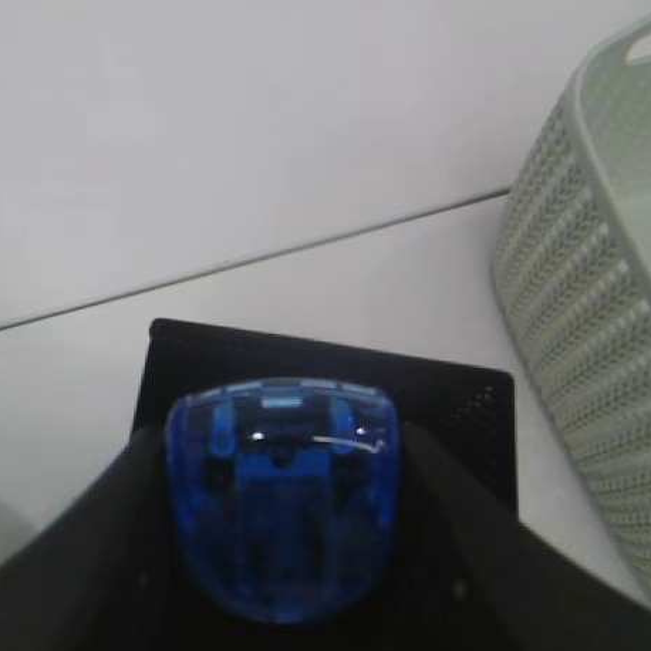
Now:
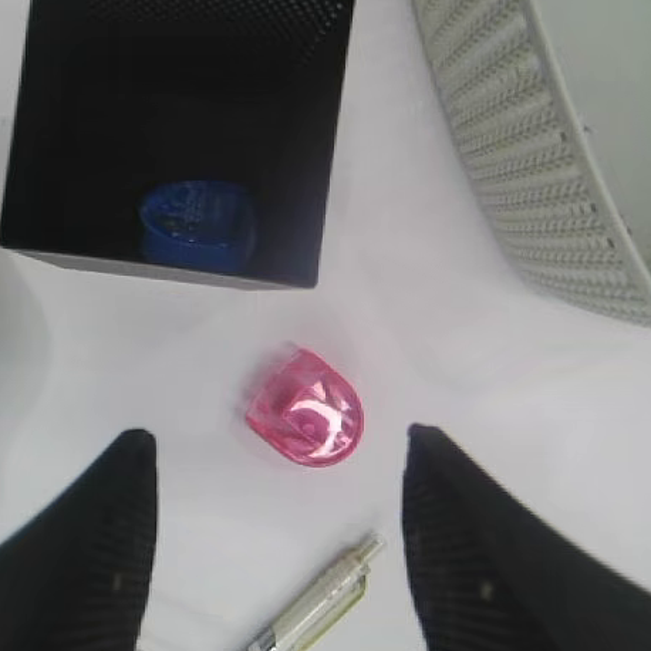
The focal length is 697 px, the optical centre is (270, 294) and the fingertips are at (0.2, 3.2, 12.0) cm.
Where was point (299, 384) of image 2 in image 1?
out of view
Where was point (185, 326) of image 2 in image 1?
out of view
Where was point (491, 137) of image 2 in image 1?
[630, 476]
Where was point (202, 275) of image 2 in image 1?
out of view
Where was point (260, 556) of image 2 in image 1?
out of view
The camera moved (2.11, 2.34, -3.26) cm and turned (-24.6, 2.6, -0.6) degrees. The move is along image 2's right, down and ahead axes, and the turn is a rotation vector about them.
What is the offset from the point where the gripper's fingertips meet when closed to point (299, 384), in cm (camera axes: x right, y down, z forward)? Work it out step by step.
In image 1: out of view, so can't triangulate
Depth by eye ~ 25.3 cm
Right of the camera = (x - centre x) * depth / focal length = (299 - 270) * 25.3 / 697 = 1.1 cm
Down from the camera = (y - centre y) * depth / focal length = (384 - 294) * 25.3 / 697 = 3.3 cm
From the fingertips = (right, down, depth) - fingertips = (1.1, 3.3, 25.3) - (0.2, 3.2, 12.0) = (0.9, 0.1, 13.3) cm
Would the fingertips close on that exact spot? no
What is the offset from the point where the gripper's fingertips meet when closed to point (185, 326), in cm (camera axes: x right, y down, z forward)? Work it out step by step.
In image 1: out of view, so can't triangulate
Depth by eye ~ 26.3 cm
Right of the camera = (x - centre x) * depth / focal length = (185 - 270) * 26.3 / 697 = -3.2 cm
Down from the camera = (y - centre y) * depth / focal length = (326 - 294) * 26.3 / 697 = 1.2 cm
From the fingertips = (right, down, depth) - fingertips = (-3.2, 1.2, 26.3) - (0.2, 3.2, 12.0) = (-3.4, -2.0, 14.3) cm
Would the fingertips close on that exact spot? no
